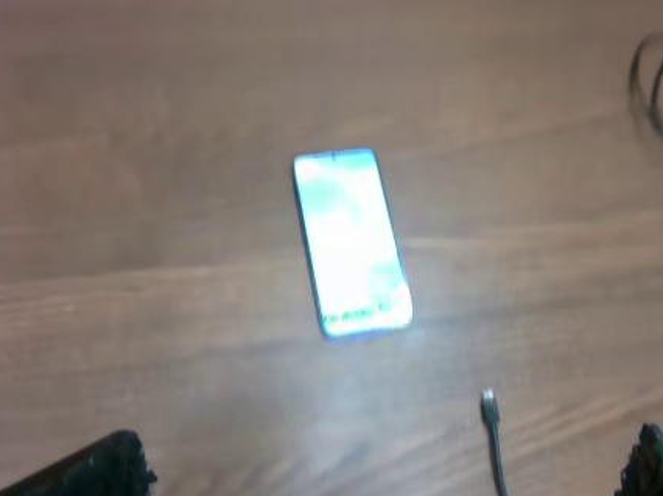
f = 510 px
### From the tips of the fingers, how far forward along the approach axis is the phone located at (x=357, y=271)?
Around 30.8 centimeters.

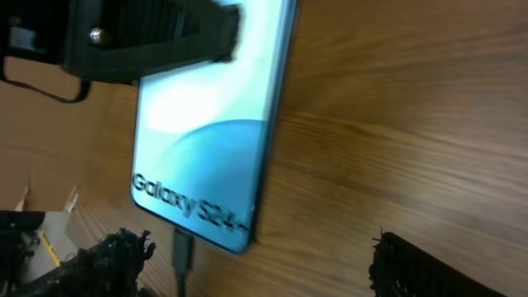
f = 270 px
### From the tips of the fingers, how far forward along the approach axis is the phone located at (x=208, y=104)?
Around 3.7 centimeters.

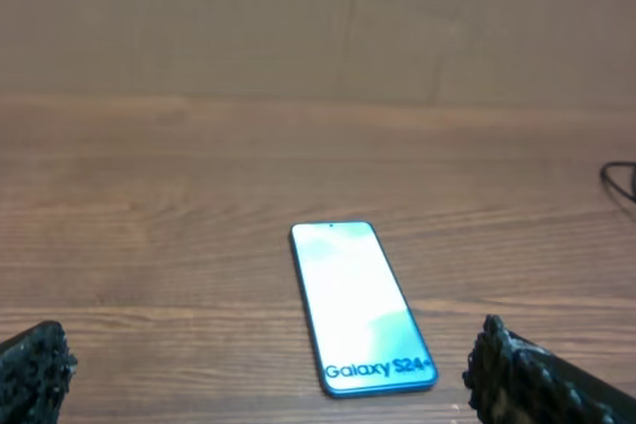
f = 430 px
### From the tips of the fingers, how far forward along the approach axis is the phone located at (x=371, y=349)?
Around 13.7 centimeters.

